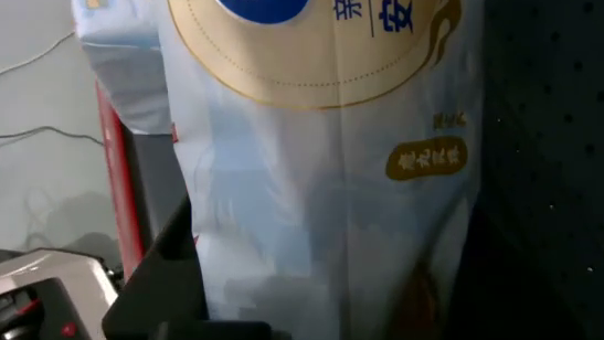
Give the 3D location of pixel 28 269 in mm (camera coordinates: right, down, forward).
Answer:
(-638, 233, 833)

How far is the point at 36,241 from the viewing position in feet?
3.497

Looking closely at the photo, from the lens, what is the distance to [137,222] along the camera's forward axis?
274mm

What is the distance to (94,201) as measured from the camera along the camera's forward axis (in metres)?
1.114

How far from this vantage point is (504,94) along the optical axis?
0.980 feet

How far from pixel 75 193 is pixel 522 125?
121.6 centimetres

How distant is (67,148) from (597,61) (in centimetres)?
133.9

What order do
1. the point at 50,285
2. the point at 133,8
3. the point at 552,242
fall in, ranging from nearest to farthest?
1. the point at 133,8
2. the point at 552,242
3. the point at 50,285

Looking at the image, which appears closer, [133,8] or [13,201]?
[133,8]

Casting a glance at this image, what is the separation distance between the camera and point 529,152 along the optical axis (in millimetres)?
285

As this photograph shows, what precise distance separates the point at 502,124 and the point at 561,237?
0.311 feet

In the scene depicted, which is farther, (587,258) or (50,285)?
(50,285)

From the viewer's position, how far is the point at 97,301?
816 mm

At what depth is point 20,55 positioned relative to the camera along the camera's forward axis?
1.251 meters

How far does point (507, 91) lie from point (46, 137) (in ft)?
4.412

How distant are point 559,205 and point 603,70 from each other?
0.309 ft

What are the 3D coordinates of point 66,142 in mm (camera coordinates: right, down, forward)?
(-778, -89, 1179)

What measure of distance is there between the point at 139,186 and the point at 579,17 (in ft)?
1.049

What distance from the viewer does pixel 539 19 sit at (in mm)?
260

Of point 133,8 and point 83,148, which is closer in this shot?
point 133,8

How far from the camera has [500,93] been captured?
0.302m

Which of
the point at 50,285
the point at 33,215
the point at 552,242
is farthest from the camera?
the point at 33,215

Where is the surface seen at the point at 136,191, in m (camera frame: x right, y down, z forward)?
(-0.129, 0.017, 0.280)
